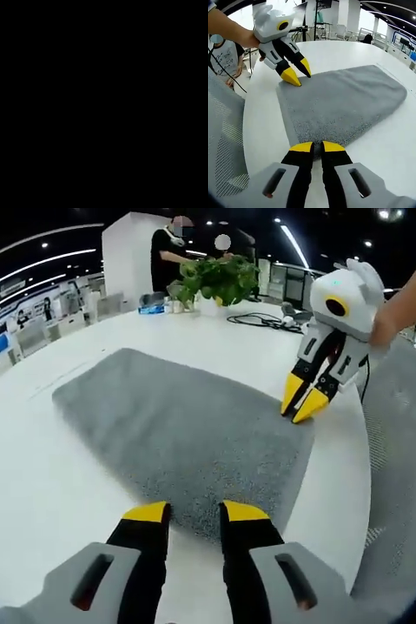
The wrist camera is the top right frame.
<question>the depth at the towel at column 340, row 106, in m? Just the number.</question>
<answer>0.179</answer>
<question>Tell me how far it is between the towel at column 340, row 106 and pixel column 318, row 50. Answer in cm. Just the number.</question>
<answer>37.9</answer>
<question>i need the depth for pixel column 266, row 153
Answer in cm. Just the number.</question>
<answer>12.7</answer>
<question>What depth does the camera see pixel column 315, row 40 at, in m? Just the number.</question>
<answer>1.616</answer>
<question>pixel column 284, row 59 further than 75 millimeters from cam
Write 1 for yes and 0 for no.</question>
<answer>1</answer>
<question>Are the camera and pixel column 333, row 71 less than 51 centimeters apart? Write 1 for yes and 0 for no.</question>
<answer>1</answer>
